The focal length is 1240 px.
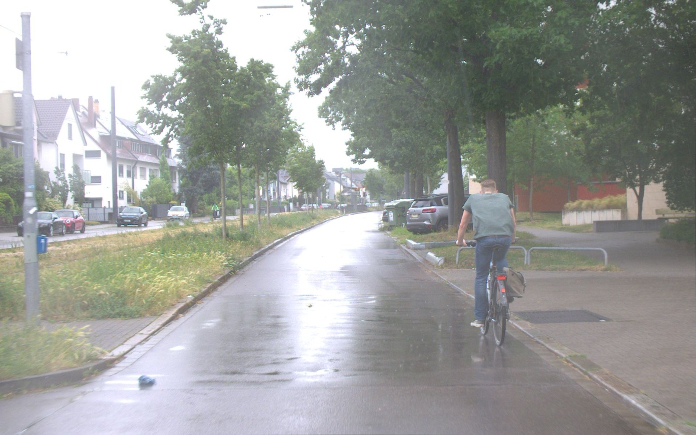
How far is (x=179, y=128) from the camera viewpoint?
1418 inches

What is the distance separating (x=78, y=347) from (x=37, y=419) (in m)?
2.65

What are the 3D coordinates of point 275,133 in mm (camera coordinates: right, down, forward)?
(-2373, -2688, 42051)

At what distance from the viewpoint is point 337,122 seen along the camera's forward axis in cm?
6579

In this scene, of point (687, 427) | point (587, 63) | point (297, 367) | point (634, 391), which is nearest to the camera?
point (687, 427)

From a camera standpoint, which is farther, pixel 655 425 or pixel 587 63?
pixel 587 63

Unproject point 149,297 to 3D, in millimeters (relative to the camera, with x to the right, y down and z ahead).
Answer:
(-2697, 1153, 17083)

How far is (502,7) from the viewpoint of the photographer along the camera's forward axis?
2736 centimetres

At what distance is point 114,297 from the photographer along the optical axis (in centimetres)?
1666

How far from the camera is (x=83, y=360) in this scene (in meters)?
10.9

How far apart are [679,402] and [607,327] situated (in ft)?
17.0

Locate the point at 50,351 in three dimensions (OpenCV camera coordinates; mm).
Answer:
(-2373, 1104, 9978)

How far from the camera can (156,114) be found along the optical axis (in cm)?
3558

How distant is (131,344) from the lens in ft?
43.4

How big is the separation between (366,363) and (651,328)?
3980 millimetres

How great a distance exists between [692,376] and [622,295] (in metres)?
8.86

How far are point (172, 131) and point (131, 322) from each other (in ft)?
68.5

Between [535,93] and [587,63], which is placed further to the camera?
[535,93]

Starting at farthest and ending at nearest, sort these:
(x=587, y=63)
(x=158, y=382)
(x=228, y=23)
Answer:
(x=228, y=23) → (x=587, y=63) → (x=158, y=382)

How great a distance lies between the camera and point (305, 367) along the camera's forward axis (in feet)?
37.0

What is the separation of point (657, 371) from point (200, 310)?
8.42m

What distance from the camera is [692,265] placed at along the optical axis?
26149 millimetres

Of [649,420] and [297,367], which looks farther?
[297,367]
